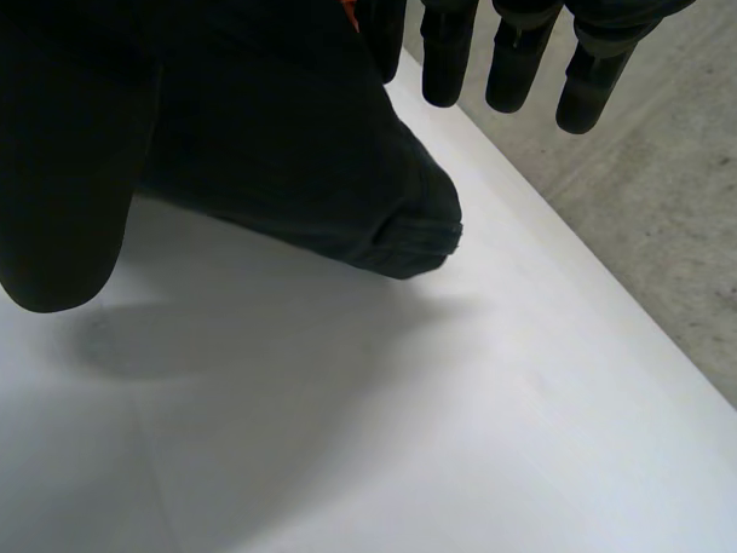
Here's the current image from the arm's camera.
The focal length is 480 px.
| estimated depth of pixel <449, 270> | 0.394m |
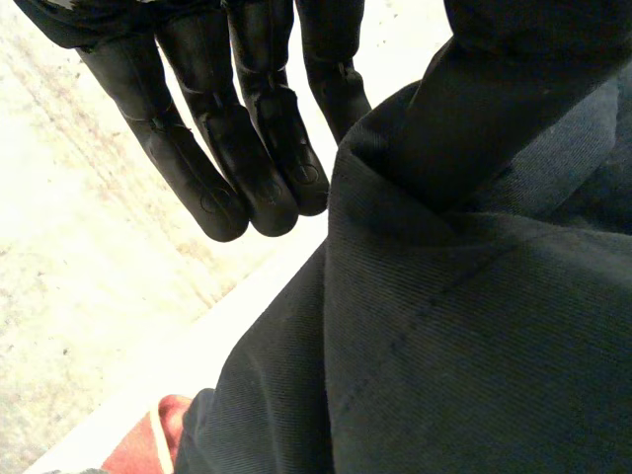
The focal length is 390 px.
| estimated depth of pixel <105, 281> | 0.599m |
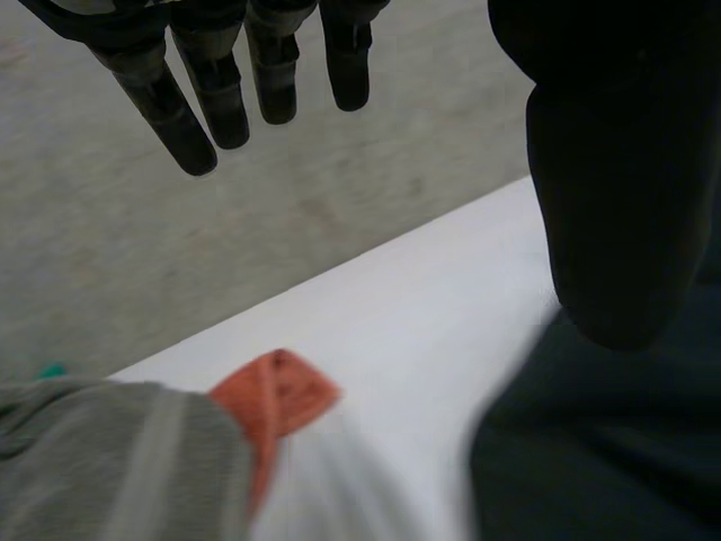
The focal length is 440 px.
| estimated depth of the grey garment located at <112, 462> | 0.338m |
